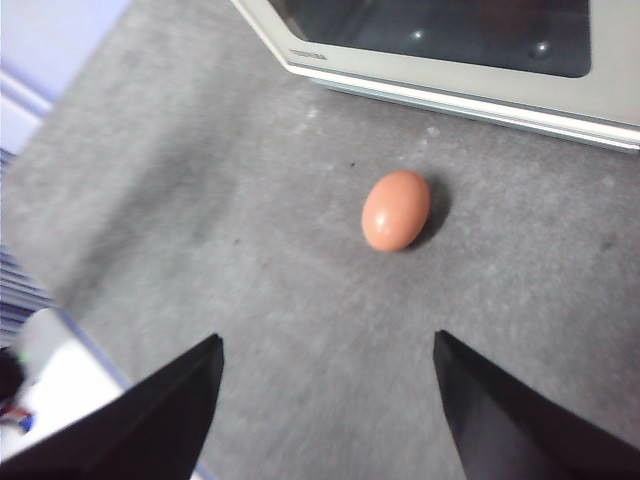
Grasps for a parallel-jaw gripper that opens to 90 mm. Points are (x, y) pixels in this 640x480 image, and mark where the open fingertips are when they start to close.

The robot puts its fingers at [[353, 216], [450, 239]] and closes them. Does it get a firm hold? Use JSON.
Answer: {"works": true}

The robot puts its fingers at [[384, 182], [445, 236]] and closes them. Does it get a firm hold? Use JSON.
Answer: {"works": true}

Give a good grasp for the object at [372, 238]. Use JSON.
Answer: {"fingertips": [[350, 209], [462, 229]]}

